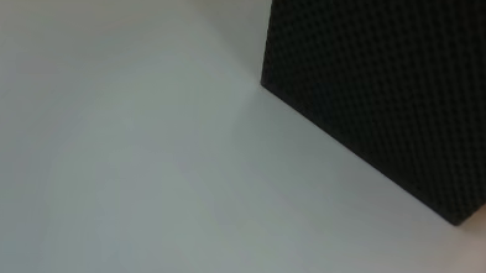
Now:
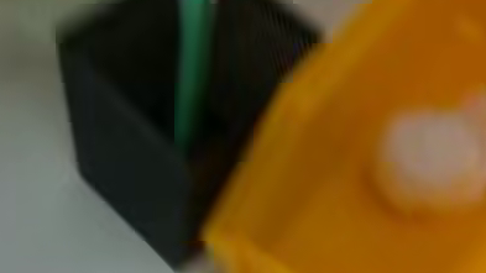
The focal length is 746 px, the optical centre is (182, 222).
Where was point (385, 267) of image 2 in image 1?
out of view
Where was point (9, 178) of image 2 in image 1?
[118, 62]
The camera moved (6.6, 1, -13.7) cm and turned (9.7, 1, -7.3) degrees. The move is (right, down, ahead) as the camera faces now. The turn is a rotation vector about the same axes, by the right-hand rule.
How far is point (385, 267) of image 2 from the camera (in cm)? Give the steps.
Match in image 1: out of view, so can't triangulate
Depth ≈ 35.2 cm
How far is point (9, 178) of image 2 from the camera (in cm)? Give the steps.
Match in image 1: (118, 62)
Lens distortion: small
Corrected for the turn = (118, 62) rotated by (-9.7, -1, 7.3) degrees = (119, 183)
Disparity in x = 119 - 9 = 110 px
Pixels from centre = 119 - 182 = -63 px
Depth = (focal length * move right - pixels from centre * move ahead) / disparity = (746 * 6.6 - (-63) * (-13.7)) / 110 = (4923.6 - 863.1) / 110 = 4060.5 / 110 = 36.9 cm
